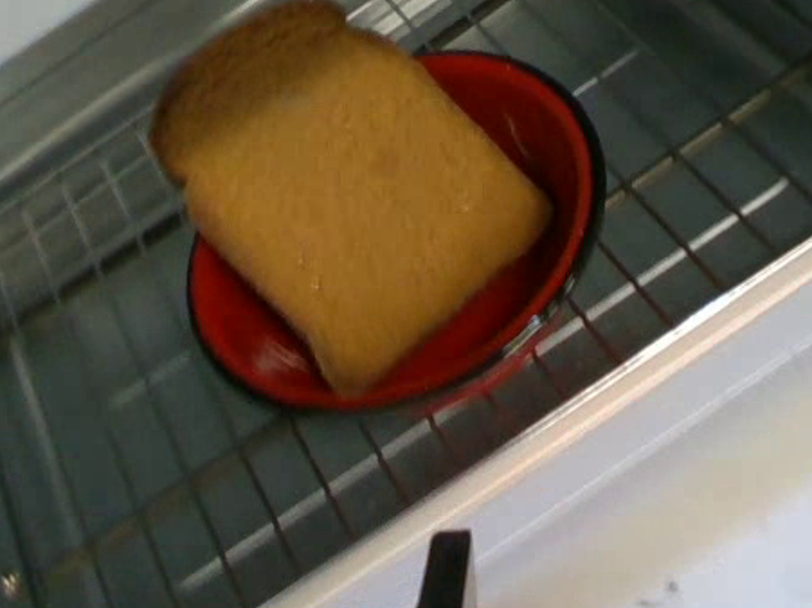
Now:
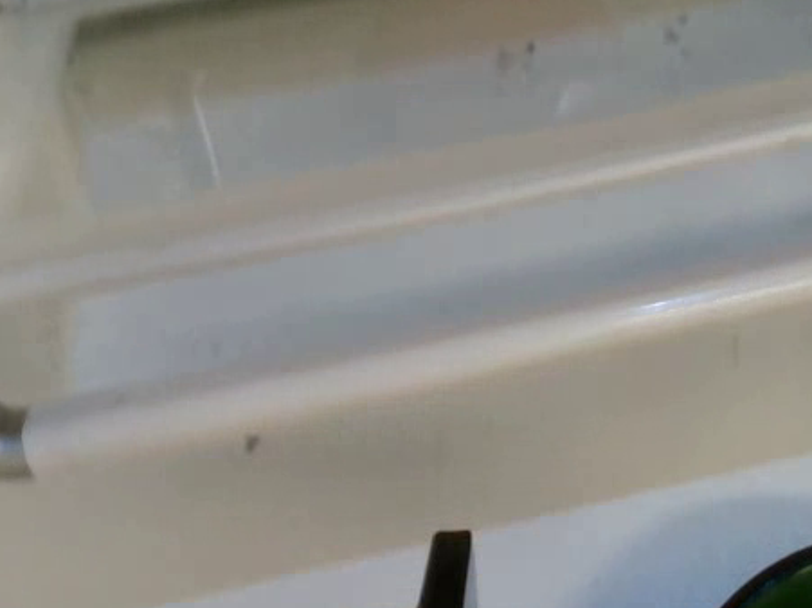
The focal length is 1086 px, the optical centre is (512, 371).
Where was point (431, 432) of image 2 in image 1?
out of view
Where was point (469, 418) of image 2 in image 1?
out of view
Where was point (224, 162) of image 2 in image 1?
out of view
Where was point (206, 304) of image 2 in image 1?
out of view
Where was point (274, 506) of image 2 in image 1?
out of view
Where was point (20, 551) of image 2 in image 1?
out of view
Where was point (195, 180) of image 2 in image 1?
out of view
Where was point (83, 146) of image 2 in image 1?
out of view
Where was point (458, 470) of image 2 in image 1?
out of view
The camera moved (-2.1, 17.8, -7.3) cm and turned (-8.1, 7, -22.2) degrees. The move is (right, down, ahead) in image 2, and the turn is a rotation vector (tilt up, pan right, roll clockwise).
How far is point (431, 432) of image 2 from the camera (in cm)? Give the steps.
In image 1: out of view, so can't triangulate
Depth by eye: about 40.8 cm
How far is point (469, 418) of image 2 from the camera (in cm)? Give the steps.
In image 1: out of view, so can't triangulate
Depth by eye: about 41.0 cm
